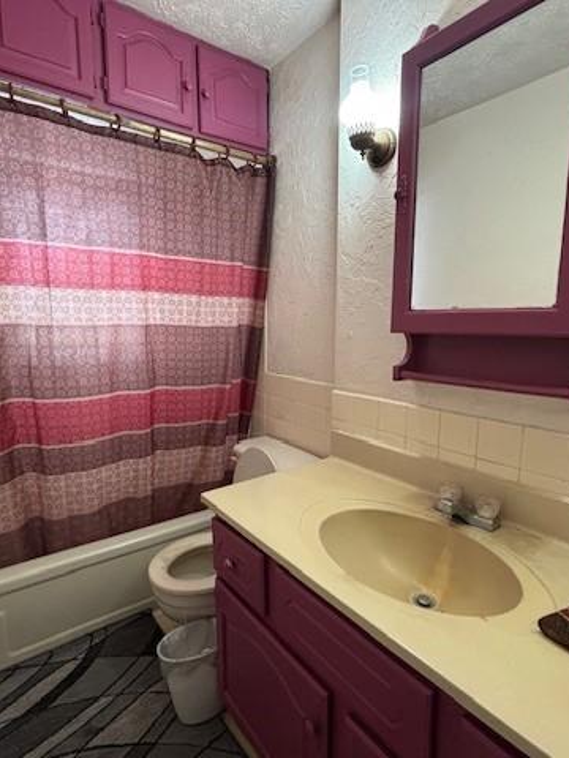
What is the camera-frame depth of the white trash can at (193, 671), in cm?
127.7
